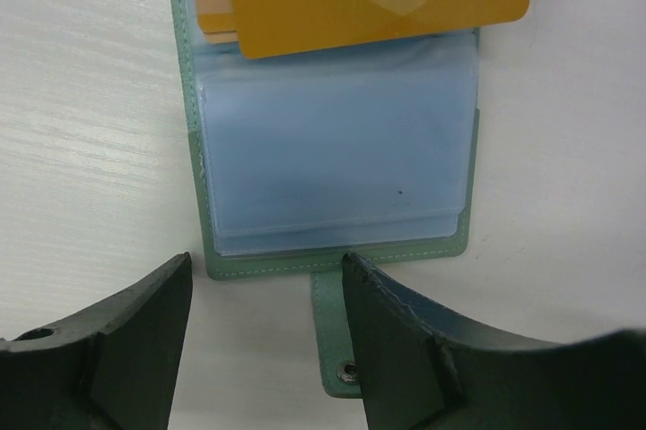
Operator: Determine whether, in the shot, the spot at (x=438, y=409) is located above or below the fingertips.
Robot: Below
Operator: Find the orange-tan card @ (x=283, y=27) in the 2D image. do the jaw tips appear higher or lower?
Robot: Lower
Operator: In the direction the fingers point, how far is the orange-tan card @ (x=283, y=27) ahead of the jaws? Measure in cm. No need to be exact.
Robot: 4 cm
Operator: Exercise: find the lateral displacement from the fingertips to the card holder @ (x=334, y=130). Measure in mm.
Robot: Right 24 mm
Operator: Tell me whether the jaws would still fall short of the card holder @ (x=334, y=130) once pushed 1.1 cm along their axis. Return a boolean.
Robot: True
